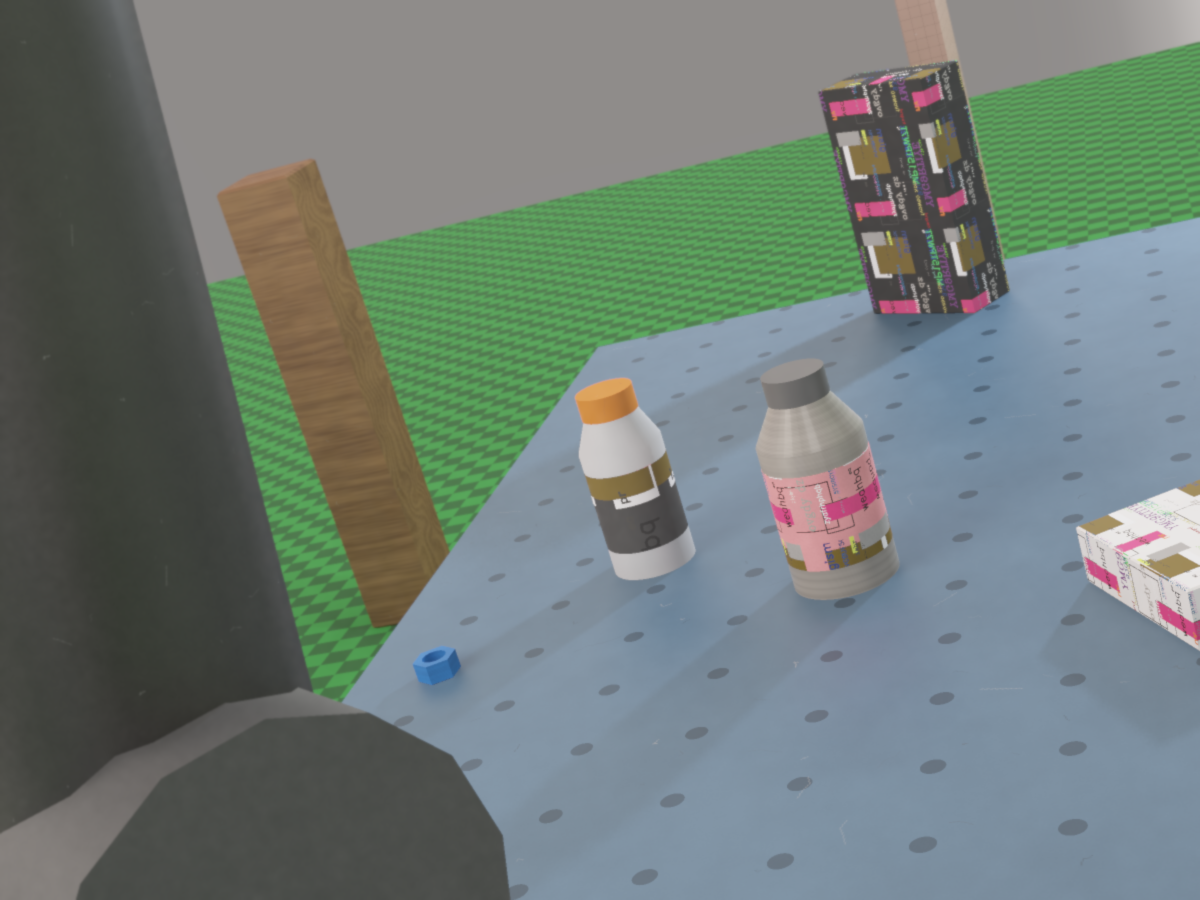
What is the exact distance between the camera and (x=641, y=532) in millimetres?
937

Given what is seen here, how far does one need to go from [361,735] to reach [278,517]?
3072mm

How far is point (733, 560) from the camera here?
935mm

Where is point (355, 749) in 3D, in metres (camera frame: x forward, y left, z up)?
(0.379, 0.051, -0.062)

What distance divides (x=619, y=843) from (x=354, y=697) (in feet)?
0.802

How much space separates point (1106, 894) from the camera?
0.589 meters

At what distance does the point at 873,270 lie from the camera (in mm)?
1255

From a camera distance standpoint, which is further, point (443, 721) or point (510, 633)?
point (510, 633)

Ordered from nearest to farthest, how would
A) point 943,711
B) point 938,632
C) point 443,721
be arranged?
point 943,711, point 938,632, point 443,721

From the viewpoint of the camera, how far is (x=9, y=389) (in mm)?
350

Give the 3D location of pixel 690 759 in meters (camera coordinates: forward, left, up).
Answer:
(0.752, -0.037, -0.127)

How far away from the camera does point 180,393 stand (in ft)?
1.221

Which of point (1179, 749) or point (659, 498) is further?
point (659, 498)

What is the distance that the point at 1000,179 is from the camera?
13.900 feet

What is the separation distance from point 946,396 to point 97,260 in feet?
2.550

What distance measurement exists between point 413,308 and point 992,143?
153.6 cm

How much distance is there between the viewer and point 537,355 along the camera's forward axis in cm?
395.9
